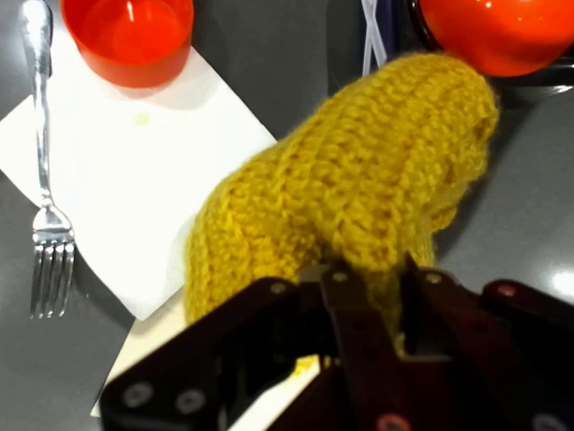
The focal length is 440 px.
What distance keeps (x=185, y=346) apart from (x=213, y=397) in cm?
1.6

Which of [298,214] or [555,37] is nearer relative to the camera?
[298,214]

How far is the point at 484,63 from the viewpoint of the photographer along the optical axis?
0.722 feet

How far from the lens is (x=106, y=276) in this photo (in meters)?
0.301

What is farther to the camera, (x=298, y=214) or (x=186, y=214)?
(x=186, y=214)

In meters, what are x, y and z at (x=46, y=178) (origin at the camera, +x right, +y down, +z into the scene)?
(-0.164, -0.025, 0.298)

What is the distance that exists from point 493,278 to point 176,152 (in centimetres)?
24.0

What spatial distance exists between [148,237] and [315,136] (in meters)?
0.182

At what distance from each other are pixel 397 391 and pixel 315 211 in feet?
0.265

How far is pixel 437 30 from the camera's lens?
0.218m

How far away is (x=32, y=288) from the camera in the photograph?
0.986ft

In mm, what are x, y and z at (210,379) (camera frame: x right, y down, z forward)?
(-16, 33, 89)

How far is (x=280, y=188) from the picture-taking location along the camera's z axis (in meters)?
0.160

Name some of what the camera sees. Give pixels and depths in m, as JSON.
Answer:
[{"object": "white paper sheet", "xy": [183, 155], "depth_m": 0.302}, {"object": "fork", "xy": [51, 225], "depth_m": 0.299}, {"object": "bigger red cup", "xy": [135, 68], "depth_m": 0.262}]

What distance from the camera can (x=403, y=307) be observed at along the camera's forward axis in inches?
5.56

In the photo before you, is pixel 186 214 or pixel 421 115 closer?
pixel 421 115

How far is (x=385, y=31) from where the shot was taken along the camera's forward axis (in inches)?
9.44

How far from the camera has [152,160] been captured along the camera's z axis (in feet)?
0.989
